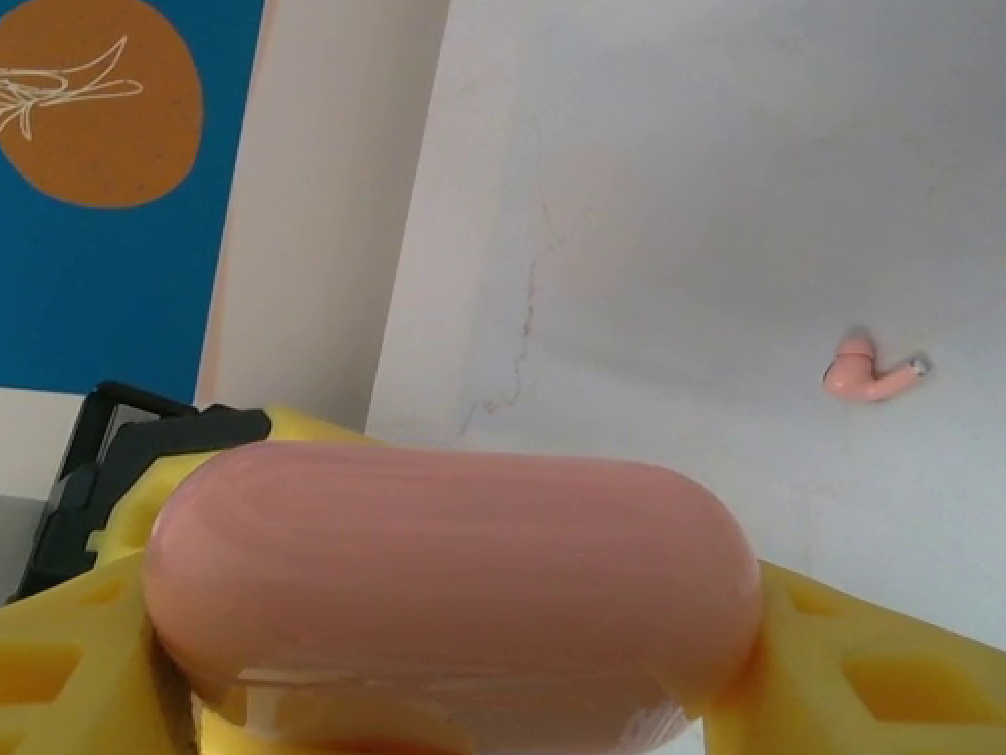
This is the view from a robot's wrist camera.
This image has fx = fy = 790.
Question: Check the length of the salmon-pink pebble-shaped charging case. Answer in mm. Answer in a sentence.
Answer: The longest measurement of the salmon-pink pebble-shaped charging case is around 56 mm.

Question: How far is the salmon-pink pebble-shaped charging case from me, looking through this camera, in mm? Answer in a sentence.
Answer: Seen from the camera, the salmon-pink pebble-shaped charging case lies at a depth of 67 mm.

